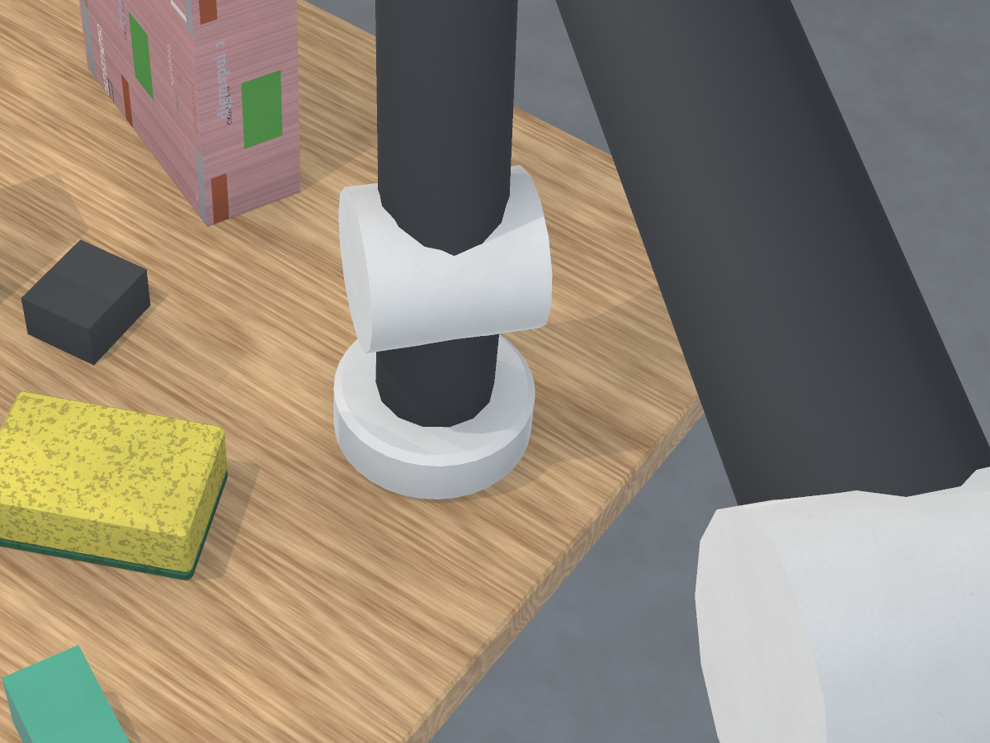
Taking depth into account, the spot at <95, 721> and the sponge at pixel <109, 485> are 13 centimeters apart.
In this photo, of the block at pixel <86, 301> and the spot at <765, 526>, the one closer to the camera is the spot at <765, 526>.
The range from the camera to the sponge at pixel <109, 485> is 88 centimeters.
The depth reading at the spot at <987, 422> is 195 centimeters.
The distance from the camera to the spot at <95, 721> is 79 centimeters.
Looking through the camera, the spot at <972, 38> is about 239 centimeters away.
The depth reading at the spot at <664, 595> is 177 centimeters.
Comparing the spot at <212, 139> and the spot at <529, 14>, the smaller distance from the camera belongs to the spot at <212, 139>.
